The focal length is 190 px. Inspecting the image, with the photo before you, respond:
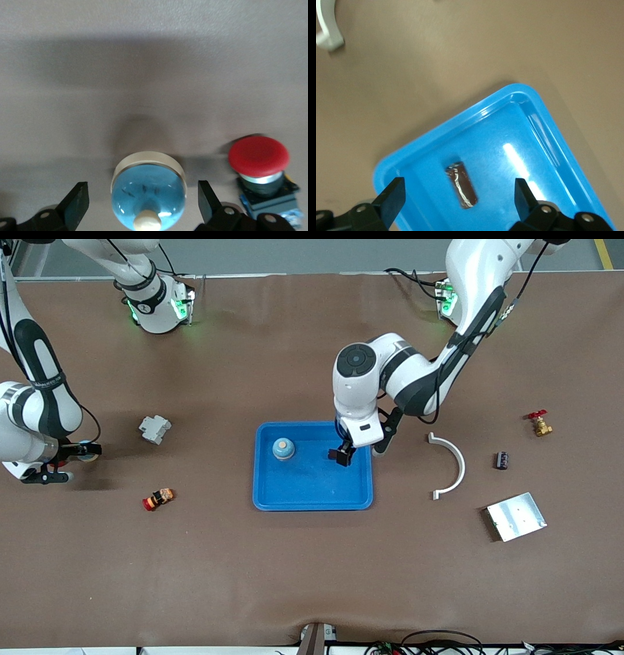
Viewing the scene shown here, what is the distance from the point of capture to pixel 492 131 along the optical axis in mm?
288

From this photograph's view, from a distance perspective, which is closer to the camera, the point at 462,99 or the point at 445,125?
the point at 445,125

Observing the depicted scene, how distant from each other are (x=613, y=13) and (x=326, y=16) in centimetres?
42.9

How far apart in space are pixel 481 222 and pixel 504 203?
0.161 ft

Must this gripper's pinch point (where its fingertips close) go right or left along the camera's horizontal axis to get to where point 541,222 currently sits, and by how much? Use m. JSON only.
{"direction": "right", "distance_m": 0.045}

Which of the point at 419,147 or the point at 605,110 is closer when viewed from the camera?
the point at 419,147

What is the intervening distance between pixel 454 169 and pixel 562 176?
0.171 meters

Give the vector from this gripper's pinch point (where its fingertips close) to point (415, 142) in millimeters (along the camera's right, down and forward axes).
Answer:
(-65, -29, 89)

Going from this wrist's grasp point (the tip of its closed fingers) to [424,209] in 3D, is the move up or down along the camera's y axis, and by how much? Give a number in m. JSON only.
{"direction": "down", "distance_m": 0.079}

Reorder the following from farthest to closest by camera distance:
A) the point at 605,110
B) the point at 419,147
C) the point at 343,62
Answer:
the point at 605,110 > the point at 343,62 > the point at 419,147

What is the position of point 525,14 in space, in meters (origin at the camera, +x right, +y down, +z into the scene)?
(0.085, -0.161, 0.289)

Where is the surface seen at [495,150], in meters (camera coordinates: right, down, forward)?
(0.037, 0.051, 0.289)

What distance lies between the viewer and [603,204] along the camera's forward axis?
30.2cm

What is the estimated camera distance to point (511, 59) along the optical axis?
11.41 inches

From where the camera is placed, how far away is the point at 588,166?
0.300 meters

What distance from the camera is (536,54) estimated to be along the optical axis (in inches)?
11.47

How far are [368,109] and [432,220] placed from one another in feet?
0.645

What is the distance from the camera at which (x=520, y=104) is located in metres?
0.285

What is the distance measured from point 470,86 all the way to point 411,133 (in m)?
0.116

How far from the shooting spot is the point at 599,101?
298 millimetres

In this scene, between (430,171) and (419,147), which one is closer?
(419,147)

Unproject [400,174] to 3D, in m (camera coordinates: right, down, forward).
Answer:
(-0.107, 0.086, 0.279)

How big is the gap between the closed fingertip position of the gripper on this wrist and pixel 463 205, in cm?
12.5

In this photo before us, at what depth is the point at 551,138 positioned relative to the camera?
0.268m

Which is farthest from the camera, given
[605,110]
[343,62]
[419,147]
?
[605,110]

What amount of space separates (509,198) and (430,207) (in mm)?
123

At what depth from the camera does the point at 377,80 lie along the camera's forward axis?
280 millimetres
